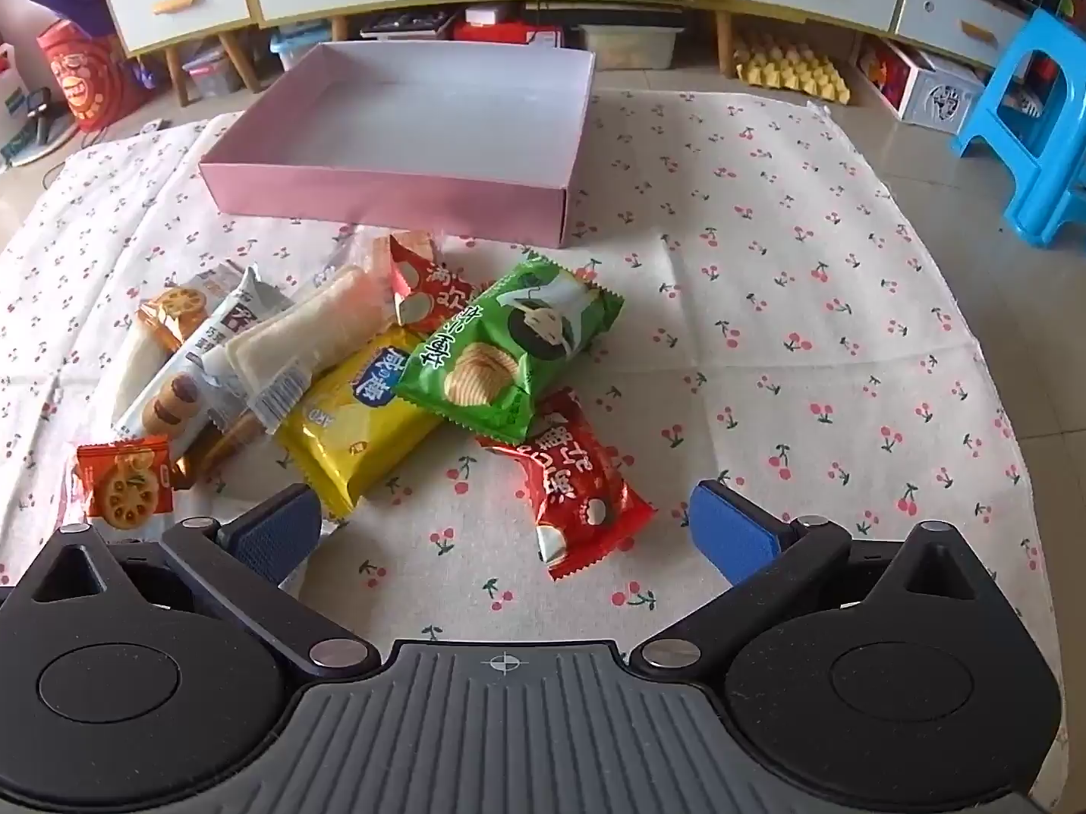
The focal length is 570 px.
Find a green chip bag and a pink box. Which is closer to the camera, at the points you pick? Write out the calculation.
Green chip bag: at (486, 366), depth ≈ 22.6 cm
Pink box: at (448, 137), depth ≈ 41.1 cm
Comparison: 22.6 < 41.1
Answer: green chip bag
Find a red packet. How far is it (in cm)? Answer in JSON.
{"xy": [587, 510], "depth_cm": 21.7}
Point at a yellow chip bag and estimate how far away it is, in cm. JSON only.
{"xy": [350, 429], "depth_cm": 24.3}
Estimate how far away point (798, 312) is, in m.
0.299
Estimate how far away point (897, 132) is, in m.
1.016
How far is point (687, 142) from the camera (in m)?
0.406
